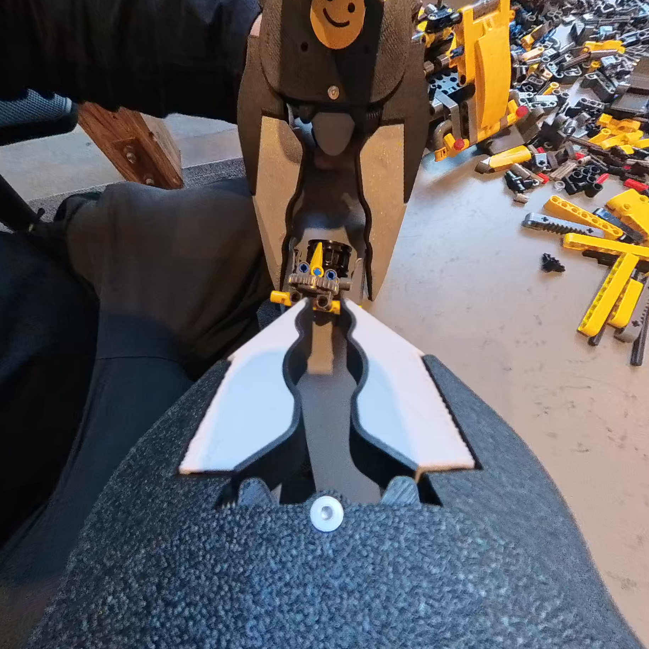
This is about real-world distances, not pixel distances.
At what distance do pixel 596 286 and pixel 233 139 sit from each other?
1.389 meters

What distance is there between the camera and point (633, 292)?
0.193 metres

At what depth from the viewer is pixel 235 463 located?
0.063 metres

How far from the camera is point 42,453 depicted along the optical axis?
235 millimetres

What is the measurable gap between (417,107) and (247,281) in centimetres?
28.9

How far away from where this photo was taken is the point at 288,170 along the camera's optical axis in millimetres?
167

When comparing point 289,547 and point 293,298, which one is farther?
point 293,298

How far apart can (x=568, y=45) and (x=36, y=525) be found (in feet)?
2.144

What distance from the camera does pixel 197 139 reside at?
122.9 centimetres

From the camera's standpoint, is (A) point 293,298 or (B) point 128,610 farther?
(A) point 293,298

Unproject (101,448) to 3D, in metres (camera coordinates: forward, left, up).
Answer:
(0.255, 0.198, -0.110)

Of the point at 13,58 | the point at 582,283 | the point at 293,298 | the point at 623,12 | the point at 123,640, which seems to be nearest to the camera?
the point at 123,640

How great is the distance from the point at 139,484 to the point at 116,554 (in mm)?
13

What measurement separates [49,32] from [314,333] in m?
0.306

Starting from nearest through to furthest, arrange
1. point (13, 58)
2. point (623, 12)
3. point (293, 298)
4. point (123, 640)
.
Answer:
point (123, 640) → point (293, 298) → point (13, 58) → point (623, 12)

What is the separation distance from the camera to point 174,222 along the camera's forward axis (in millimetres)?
351

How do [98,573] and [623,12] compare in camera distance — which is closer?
[98,573]

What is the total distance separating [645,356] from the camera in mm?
184

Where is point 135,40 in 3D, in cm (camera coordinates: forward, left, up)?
(22.4, 14.4, 21.6)

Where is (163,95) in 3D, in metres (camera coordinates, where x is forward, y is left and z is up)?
(0.257, 0.141, 0.200)

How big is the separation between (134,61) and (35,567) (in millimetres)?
407

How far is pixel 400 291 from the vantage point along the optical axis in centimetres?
20.9

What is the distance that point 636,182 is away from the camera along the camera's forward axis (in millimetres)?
227
